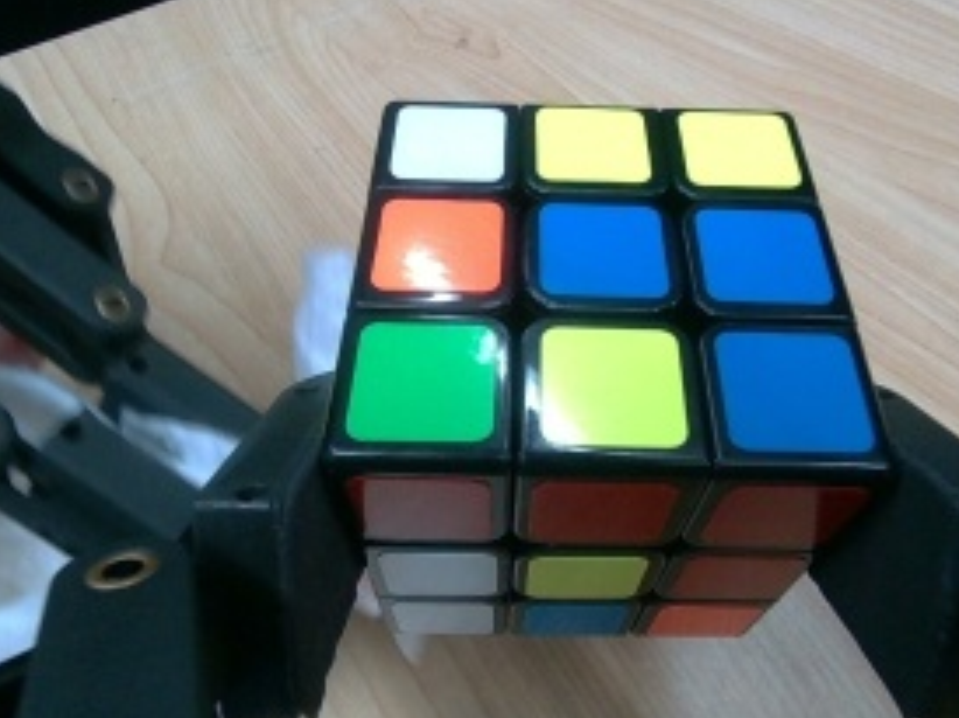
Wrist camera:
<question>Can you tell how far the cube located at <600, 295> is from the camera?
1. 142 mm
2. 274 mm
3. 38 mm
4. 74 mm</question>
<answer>4</answer>
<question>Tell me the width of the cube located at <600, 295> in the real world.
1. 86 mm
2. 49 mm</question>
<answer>2</answer>
